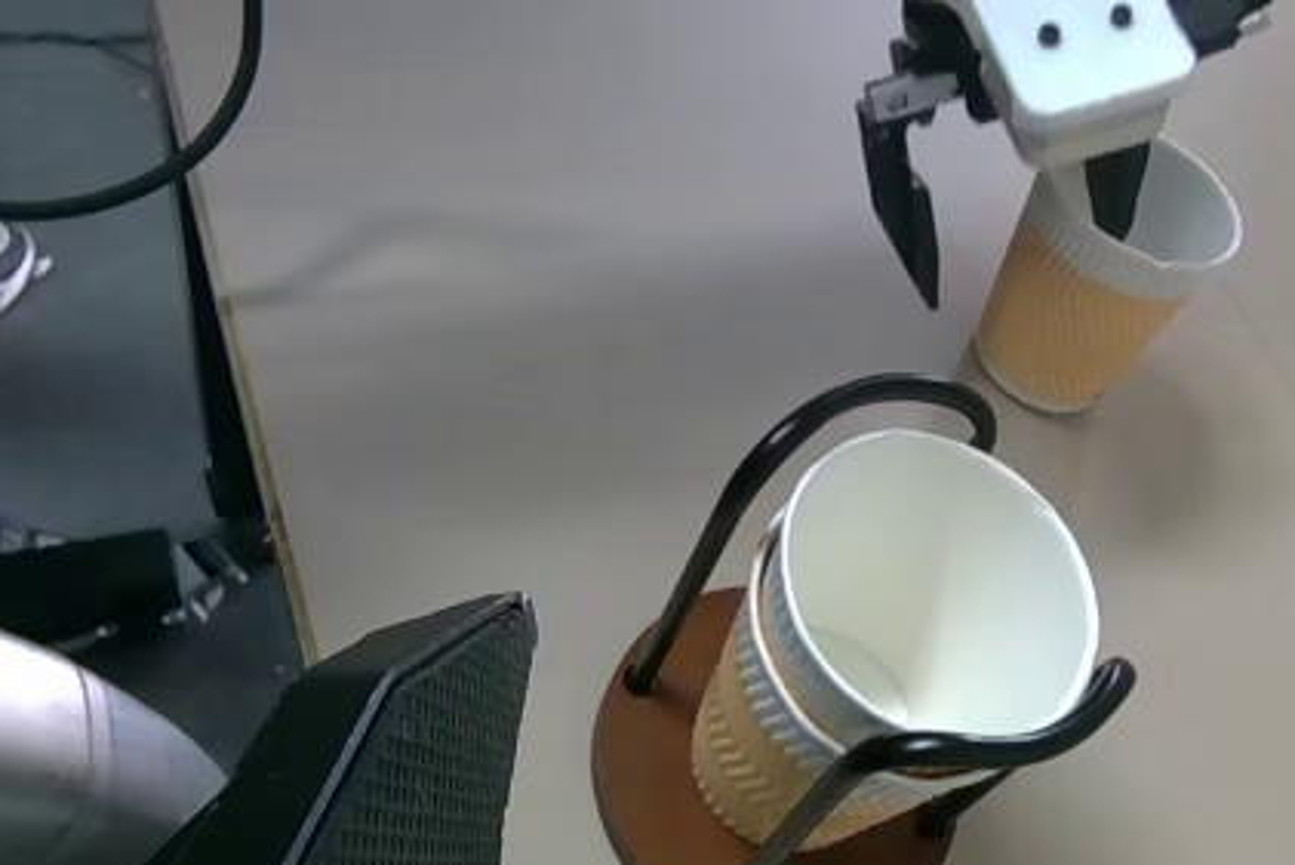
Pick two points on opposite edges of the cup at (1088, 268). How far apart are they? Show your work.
Physical span ~ 10.3 cm
Endpoints: (991, 378), (1189, 155)
Apparent span = sqrt((1189 - 991)**2 + (378 - 155)**2) = 298 px
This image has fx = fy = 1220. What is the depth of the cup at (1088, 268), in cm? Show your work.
Distance from the camera = focal length * physical span / apparent span = 1220 * 10.3 / 298 = 42.2 cm
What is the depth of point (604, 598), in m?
0.357
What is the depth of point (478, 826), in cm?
9.0
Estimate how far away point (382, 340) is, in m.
0.379
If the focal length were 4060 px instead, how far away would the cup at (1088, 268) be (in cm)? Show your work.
Distance from the camera = focal length * physical span / apparent span = 4060 * 10.3 / 298 = 140.3 cm
